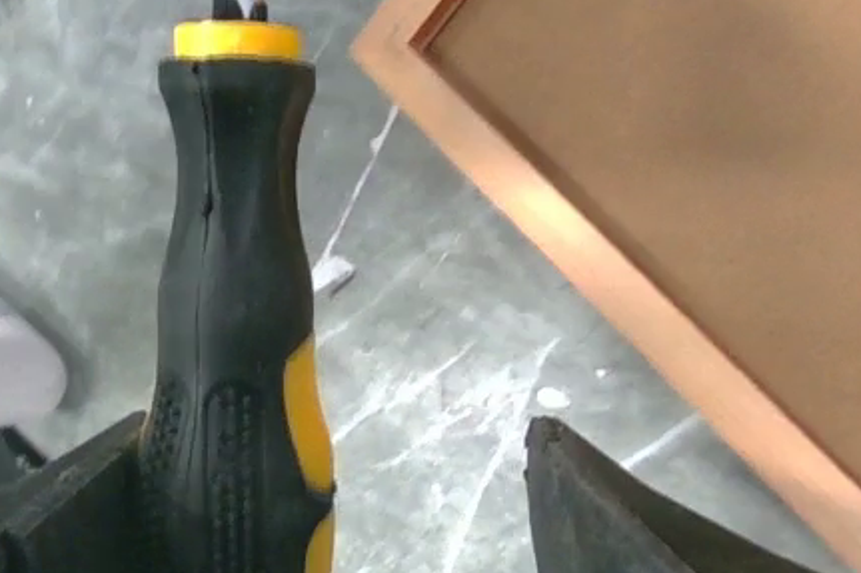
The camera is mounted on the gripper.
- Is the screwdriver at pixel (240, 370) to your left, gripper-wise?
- Yes
